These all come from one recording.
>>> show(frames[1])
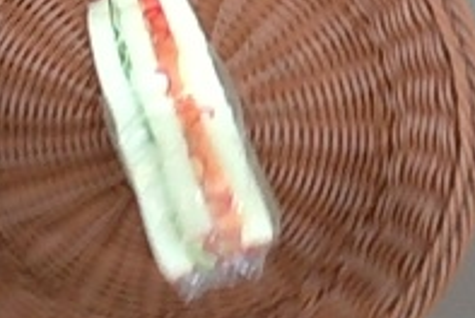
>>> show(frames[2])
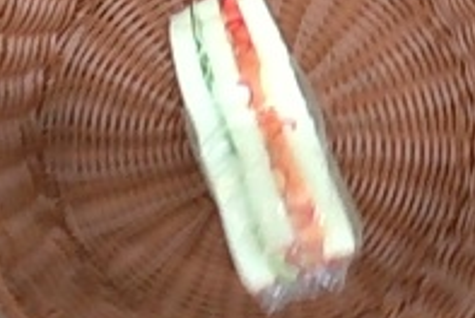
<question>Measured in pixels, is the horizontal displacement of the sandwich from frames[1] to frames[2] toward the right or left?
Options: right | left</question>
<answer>right</answer>
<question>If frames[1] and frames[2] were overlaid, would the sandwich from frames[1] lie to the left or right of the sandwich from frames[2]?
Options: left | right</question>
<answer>left</answer>
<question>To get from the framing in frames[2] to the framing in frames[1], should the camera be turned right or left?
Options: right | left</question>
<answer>right</answer>
